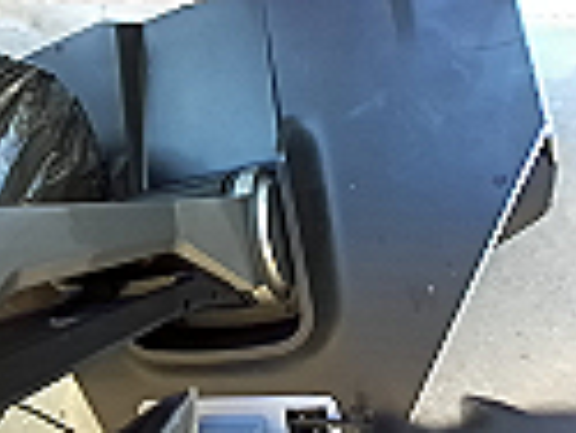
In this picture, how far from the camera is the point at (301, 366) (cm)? ~39 cm
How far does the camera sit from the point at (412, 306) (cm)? ~37 cm
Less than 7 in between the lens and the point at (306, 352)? no
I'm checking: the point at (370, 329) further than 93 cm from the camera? no
